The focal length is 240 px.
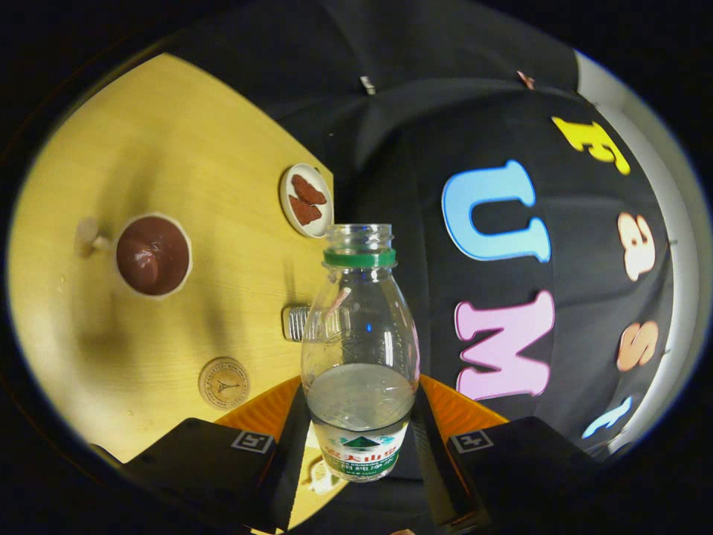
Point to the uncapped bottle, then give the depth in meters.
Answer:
[359, 349], 0.096 meters

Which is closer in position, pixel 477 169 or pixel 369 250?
pixel 369 250

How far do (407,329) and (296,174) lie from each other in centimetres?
57.9

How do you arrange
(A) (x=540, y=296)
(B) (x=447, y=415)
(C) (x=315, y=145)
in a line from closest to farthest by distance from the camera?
1. (B) (x=447, y=415)
2. (A) (x=540, y=296)
3. (C) (x=315, y=145)

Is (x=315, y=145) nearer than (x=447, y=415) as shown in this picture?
No

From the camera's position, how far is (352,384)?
9.6cm

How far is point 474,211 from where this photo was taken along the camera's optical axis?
1.912 feet

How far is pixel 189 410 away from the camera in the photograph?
0.639 feet

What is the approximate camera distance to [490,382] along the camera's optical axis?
50.1 cm

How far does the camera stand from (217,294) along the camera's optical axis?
0.315 meters

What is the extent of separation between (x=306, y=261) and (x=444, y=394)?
0.505m

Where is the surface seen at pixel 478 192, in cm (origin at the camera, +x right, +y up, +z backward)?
(33.6, 24.4, -58.4)

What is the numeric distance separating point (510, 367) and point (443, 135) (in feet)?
2.690

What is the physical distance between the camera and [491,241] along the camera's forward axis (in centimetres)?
55.7

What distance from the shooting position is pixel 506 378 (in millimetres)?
486

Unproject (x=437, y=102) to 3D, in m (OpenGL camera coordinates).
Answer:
(0.291, 0.712, -0.662)

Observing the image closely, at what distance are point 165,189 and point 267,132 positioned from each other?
0.398m

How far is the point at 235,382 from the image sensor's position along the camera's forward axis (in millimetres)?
283
